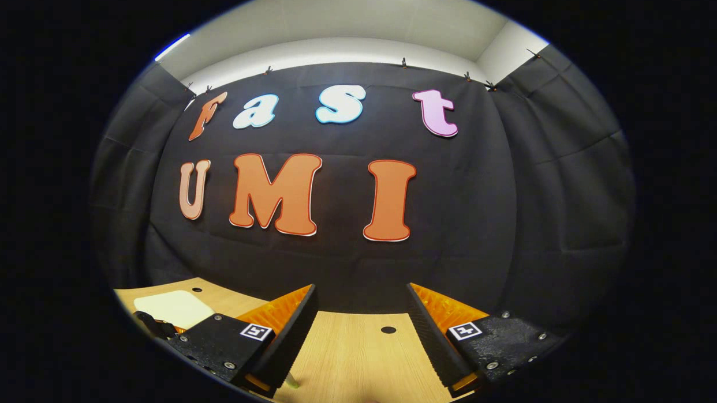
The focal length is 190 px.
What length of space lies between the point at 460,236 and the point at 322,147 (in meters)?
0.615

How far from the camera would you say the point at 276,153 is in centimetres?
60.2

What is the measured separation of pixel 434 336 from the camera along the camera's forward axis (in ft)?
0.208

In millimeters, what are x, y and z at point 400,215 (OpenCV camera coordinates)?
(138, 54, 595)

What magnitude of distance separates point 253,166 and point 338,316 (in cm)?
72.4

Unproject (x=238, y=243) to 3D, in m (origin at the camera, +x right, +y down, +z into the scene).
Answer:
(-0.461, 0.177, 0.579)

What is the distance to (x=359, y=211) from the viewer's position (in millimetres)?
592

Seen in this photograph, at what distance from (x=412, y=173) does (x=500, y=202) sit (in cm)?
42.2

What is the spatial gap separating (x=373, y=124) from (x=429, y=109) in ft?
0.855

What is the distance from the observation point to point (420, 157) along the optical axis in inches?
24.18

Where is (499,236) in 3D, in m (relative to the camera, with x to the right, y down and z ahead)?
(0.591, 0.163, 0.592)

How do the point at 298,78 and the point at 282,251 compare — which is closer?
the point at 282,251

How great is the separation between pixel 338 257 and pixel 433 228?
345 millimetres

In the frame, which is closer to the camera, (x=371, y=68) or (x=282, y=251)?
(x=282, y=251)

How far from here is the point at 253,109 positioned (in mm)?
626

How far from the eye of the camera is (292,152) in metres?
0.604

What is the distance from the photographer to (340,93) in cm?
63.5

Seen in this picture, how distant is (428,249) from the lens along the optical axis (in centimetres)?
59.5

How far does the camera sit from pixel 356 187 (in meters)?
0.597

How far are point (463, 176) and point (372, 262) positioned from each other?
49.5 cm

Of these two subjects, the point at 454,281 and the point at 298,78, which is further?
the point at 298,78
